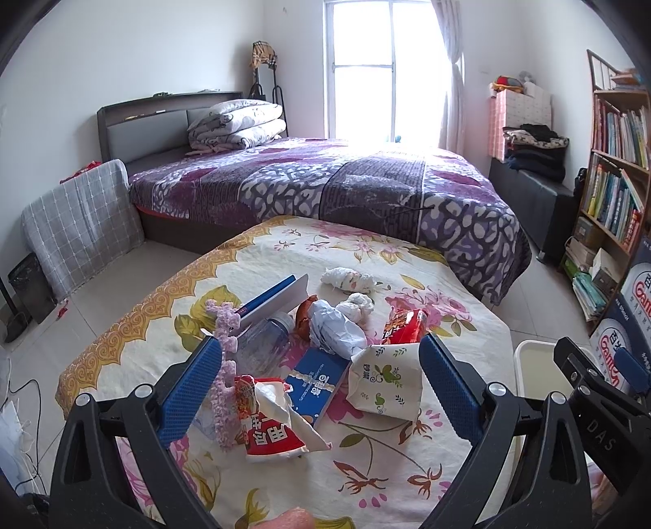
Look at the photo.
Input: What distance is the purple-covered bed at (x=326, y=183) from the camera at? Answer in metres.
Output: about 0.666 metres
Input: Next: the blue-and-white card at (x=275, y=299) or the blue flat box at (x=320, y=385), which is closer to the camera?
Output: the blue flat box
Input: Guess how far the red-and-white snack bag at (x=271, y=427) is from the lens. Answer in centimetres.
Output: about 17.4 centimetres
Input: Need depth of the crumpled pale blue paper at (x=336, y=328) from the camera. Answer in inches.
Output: about 11.4 inches
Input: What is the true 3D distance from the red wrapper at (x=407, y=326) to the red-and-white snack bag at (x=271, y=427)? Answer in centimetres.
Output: about 19.2 centimetres
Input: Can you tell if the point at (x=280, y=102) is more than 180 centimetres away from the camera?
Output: yes
